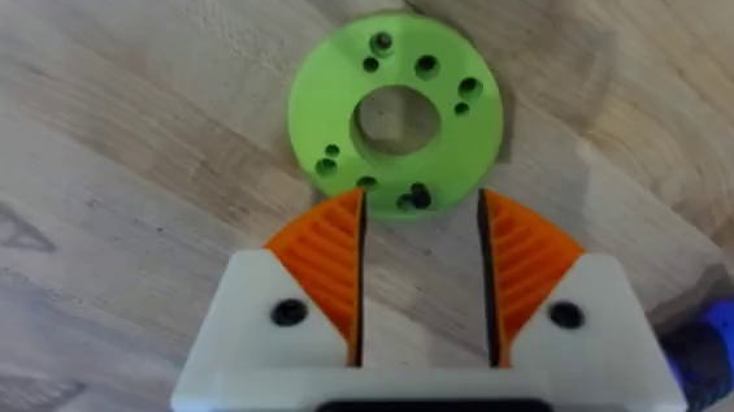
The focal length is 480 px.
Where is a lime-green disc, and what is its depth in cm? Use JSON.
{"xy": [391, 50], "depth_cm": 18.4}
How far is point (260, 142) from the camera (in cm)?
21.7
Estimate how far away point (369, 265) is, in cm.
25.1
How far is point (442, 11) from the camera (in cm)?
19.3
